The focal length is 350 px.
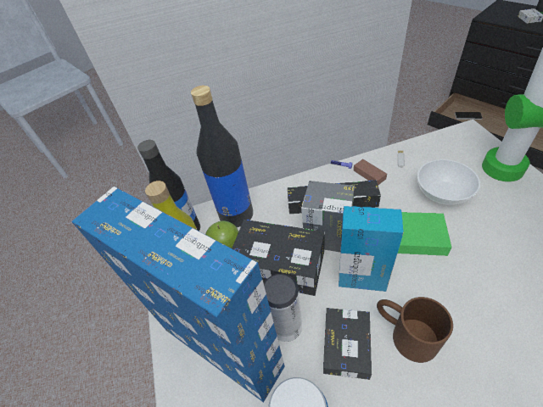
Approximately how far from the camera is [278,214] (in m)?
0.751

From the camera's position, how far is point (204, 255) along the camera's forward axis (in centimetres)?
32.8

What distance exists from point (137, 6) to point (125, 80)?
18.4 cm

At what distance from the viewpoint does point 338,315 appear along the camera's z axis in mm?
562

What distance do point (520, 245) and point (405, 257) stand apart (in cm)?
20.9

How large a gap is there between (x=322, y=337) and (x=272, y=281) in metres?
0.153

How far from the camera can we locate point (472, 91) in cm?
197.4

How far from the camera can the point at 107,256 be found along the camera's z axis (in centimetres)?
40.2

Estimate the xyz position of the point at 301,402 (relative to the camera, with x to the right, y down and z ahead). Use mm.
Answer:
(36, 236, 414)

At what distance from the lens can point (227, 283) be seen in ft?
1.003

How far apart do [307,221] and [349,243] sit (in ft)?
0.395

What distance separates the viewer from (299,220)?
734 mm

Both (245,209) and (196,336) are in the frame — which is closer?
(196,336)

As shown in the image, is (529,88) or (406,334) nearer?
(406,334)

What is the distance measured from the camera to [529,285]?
59.0cm

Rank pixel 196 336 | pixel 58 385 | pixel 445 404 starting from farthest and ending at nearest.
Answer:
pixel 58 385 > pixel 445 404 > pixel 196 336

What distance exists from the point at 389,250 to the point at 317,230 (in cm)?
15.3

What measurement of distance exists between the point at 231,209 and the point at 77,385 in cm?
109.8

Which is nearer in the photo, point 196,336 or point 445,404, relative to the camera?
point 196,336

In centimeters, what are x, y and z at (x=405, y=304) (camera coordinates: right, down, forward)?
(19.6, 14.8, 51.0)

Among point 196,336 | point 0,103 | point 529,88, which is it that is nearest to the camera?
point 196,336

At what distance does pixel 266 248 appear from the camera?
2.029ft

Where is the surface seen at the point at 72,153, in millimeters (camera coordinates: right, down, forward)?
(-1281, -325, 2253)
